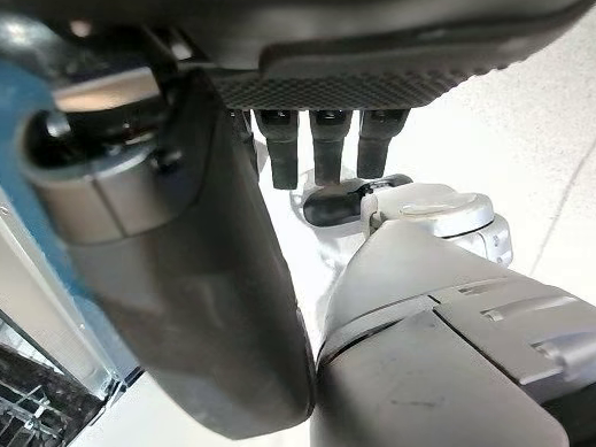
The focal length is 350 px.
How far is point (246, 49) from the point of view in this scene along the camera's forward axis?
0.195ft

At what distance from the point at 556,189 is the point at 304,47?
0.701 metres

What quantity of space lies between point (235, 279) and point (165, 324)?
1.5cm

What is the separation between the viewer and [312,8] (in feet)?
0.166

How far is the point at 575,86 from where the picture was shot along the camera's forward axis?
0.552 metres

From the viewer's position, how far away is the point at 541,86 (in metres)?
0.562

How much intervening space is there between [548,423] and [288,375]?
0.051 metres

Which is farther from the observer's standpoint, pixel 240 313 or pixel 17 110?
pixel 17 110

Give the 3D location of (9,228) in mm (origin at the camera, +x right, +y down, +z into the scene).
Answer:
(-171, 3, 210)

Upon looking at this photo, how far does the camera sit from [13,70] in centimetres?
15.5

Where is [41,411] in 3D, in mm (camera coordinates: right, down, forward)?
(-317, 233, 417)

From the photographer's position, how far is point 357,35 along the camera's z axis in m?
0.057

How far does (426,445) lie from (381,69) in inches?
2.76

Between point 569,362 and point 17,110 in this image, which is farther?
point 17,110

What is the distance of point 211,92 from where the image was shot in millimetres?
57

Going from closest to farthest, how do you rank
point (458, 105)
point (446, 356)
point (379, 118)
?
1. point (446, 356)
2. point (379, 118)
3. point (458, 105)

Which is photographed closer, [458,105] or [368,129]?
[368,129]

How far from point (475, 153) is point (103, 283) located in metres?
0.654

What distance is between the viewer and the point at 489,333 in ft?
0.299

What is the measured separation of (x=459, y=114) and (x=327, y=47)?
0.614 meters

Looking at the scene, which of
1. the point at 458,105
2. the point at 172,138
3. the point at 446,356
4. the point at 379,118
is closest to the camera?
the point at 172,138

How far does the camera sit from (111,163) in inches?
1.92

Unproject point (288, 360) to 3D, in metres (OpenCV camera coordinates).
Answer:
(-0.002, 0.031, 0.077)
